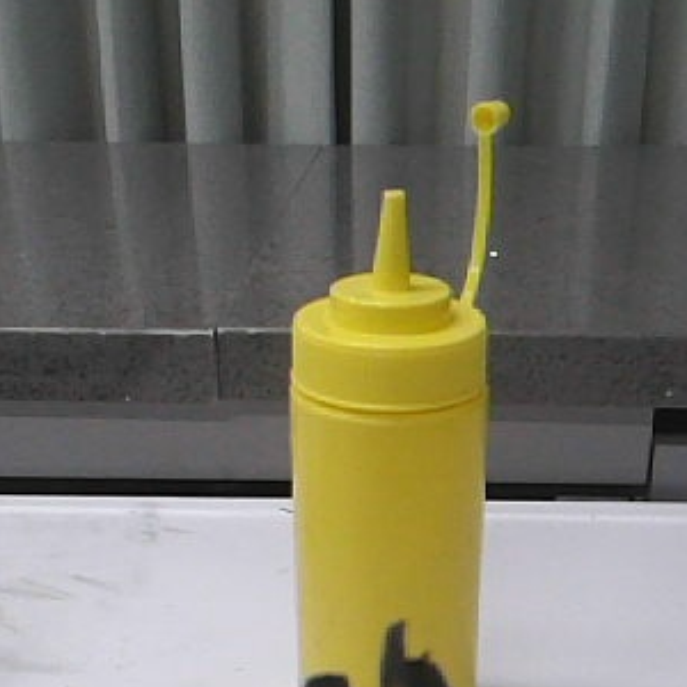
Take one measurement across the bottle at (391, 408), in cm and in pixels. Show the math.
Physical span ≈ 6.0 cm
Opposite edges: (292, 403), (489, 413)
Apparent span = √((489 − 292)² + (413 − 403)²) = 197 px
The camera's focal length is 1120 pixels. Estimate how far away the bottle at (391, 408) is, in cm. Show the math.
Depth = focal length × physical span ÷ apparent span = 1120 × 6.0 ÷ 197 = 34.1 cm
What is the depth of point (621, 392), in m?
0.56
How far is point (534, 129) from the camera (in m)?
1.16
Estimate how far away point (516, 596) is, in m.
0.51
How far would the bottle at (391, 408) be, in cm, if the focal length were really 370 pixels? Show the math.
Depth = focal length × physical span ÷ apparent span = 370 × 6.0 ÷ 197 = 11.3 cm
